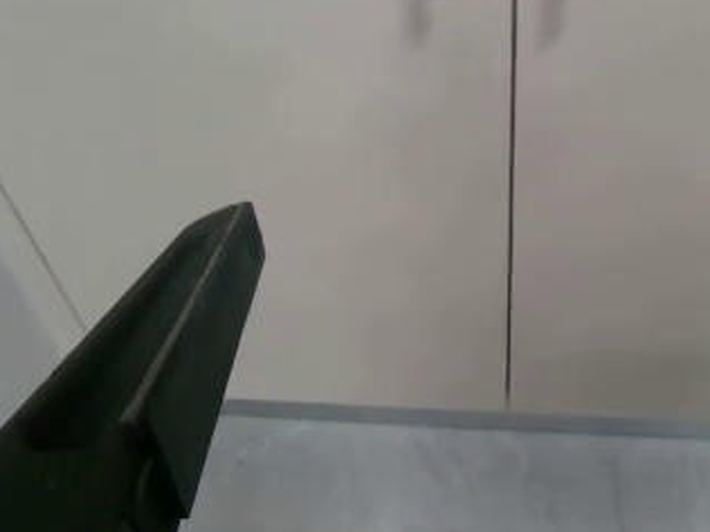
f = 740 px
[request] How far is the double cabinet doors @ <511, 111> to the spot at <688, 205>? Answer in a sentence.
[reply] The vector from the double cabinet doors @ <511, 111> to the spot at <688, 205> has a length of 14.5 cm.
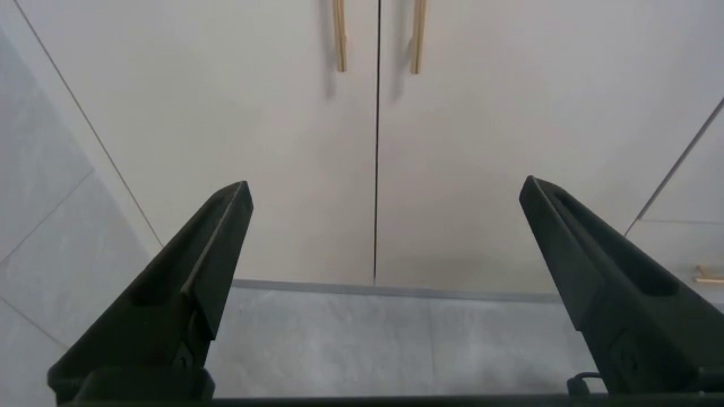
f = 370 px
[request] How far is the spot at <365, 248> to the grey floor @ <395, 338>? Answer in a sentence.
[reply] The vector from the spot at <365, 248> to the grey floor @ <395, 338> has a length of 24.2 cm.
